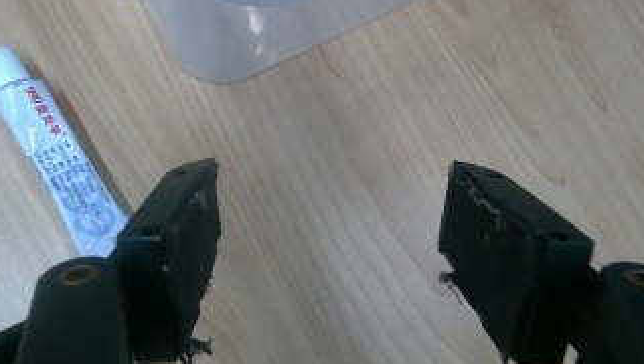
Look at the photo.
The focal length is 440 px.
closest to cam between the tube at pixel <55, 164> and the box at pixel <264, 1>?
box
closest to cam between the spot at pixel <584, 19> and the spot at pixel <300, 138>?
spot at pixel <300, 138>
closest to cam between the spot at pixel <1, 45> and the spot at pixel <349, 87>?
spot at pixel <1, 45>
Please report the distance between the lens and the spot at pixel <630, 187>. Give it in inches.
11.6
